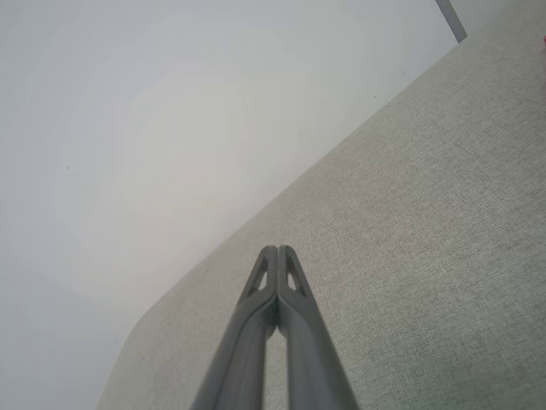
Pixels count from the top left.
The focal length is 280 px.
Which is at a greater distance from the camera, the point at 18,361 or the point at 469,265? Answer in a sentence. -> Of the point at 18,361 and the point at 469,265, the camera is farther from the point at 18,361.
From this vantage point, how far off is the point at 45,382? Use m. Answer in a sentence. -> In camera coordinates, the point at 45,382 has a depth of 0.739m.
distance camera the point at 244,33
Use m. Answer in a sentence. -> Looking through the camera, the point at 244,33 is about 0.533m away.
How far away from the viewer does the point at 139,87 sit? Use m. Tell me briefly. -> The camera is separated from the point at 139,87 by 0.569m.
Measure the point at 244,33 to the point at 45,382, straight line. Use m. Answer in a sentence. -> The Euclidean distance from the point at 244,33 to the point at 45,382 measures 1.026m.
